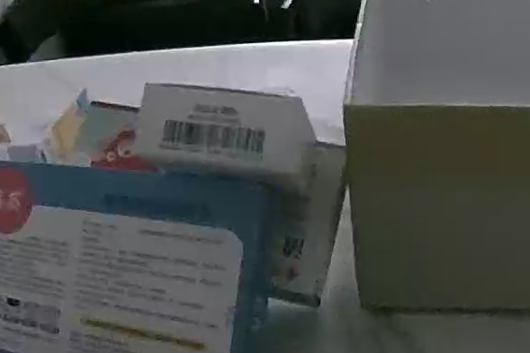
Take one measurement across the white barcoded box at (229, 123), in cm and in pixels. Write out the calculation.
Real size ≈ 2.9 cm
Edge pixels: (219, 169), (237, 90)
Apparent size = √((237 − 219)² + (169 − 90)²) = 81 px
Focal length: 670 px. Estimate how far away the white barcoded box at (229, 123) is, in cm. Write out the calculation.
Depth = focal length × real size ÷ apparent size = 670 × 2.9 ÷ 81 = 24.0 cm
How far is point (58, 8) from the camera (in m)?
1.151
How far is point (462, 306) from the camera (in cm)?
32.4
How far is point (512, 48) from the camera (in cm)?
51.2
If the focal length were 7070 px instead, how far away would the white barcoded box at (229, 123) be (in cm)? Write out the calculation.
Depth = focal length × real size ÷ apparent size = 7070 × 2.9 ÷ 81 = 253.1 cm
